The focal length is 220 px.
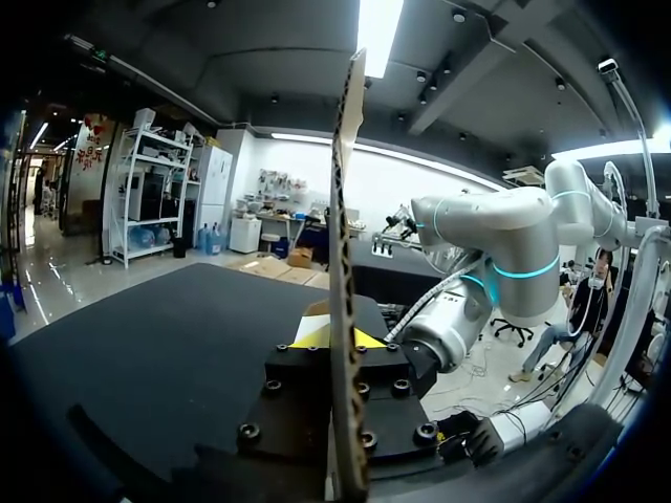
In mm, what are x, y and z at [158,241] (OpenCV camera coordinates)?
(-2663, -64, 2515)

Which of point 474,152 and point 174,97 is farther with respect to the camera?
point 474,152

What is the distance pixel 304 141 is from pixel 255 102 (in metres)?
1.622

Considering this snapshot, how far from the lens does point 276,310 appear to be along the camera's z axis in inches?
20.60

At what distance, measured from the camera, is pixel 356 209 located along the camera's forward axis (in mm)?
4988

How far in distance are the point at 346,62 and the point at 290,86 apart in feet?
4.879

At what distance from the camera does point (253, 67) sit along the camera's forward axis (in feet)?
8.969

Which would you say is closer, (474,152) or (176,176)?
(176,176)

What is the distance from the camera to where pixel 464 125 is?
357.8 centimetres

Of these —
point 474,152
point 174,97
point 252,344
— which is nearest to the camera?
point 252,344

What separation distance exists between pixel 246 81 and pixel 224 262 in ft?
11.562

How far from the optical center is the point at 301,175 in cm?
491.7

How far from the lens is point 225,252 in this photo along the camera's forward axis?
363.1 cm

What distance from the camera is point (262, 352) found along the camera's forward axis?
34.8 centimetres

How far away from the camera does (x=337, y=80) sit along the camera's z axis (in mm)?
3123

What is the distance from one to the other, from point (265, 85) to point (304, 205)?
2.872 meters

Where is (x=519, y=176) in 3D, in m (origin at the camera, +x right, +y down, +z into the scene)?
(3.859, -1.471, 3.349)

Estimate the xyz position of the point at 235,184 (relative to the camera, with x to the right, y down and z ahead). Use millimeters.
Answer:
(-2225, -1328, 4344)

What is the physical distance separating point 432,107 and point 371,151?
220.6 centimetres

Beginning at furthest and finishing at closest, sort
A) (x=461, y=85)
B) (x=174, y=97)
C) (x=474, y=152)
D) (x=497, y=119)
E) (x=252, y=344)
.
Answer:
1. (x=474, y=152)
2. (x=497, y=119)
3. (x=174, y=97)
4. (x=461, y=85)
5. (x=252, y=344)

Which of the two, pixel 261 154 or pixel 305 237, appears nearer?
pixel 305 237

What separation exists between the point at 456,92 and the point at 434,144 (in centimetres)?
221.0

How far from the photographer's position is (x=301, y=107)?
4210 mm
